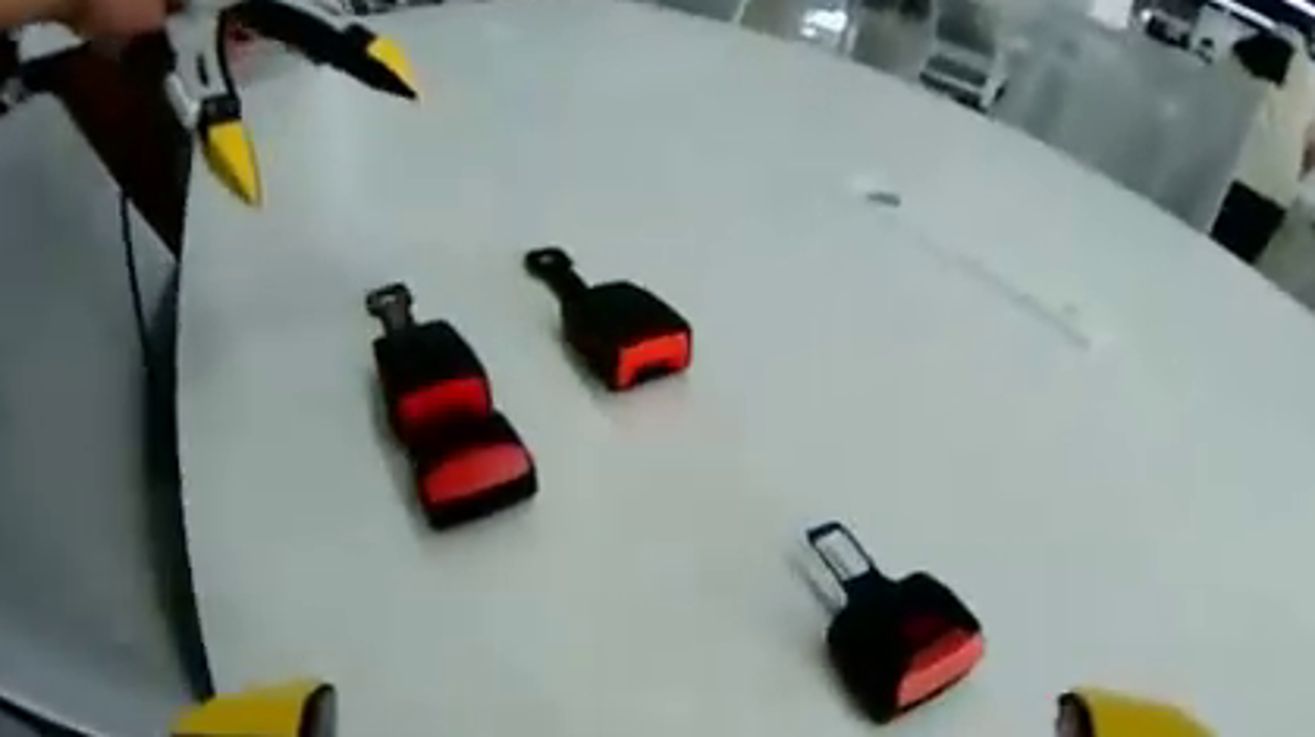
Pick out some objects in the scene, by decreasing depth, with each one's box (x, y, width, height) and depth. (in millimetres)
- black seat belt buckle: [524, 248, 170, 144]; 342 mm
- black seat belt buckle: [364, 282, 129, 163]; 294 mm
- black seat belt buckle: [408, 411, 129, 119]; 260 mm
- black seat belt buckle: [807, 521, 178, 203]; 213 mm

